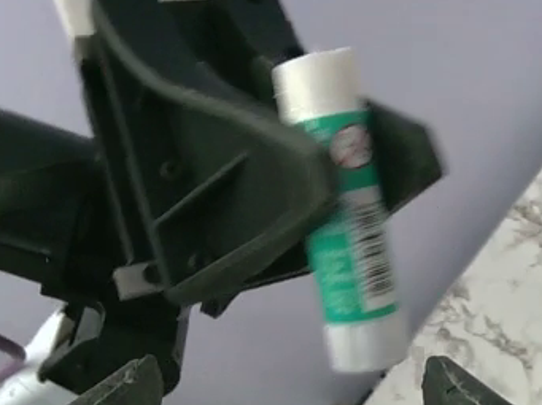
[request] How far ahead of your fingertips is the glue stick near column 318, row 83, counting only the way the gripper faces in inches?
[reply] 1.6
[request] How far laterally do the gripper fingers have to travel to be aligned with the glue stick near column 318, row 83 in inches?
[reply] 0.3 to the right
